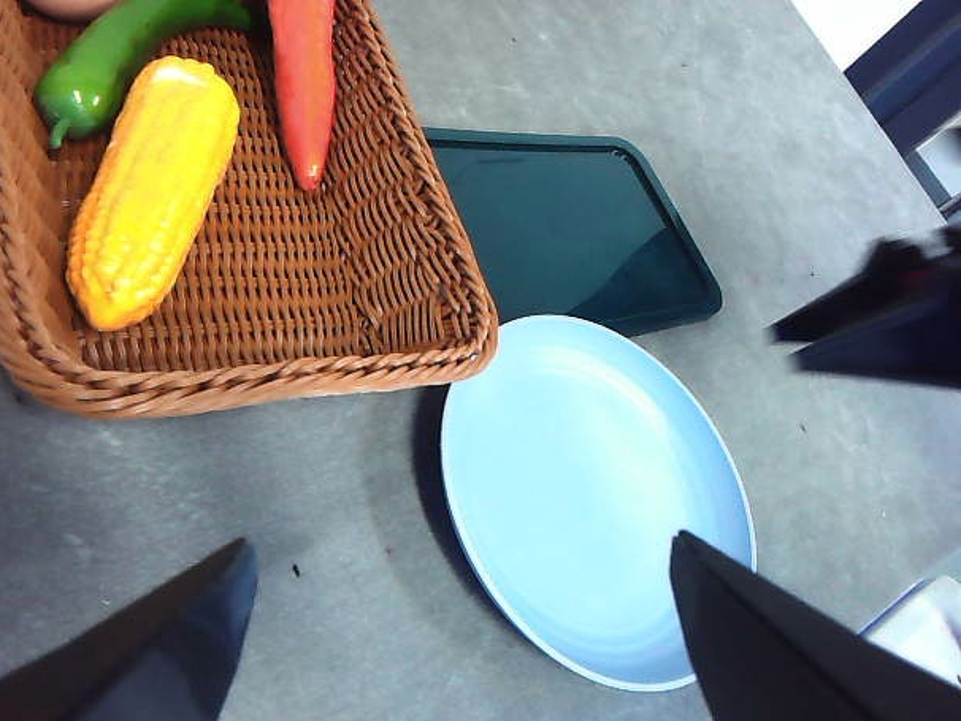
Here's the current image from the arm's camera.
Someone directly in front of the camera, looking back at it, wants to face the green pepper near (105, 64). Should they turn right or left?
Right.

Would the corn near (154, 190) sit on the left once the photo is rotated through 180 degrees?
No.

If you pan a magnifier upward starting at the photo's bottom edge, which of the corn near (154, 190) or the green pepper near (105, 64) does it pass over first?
The corn.

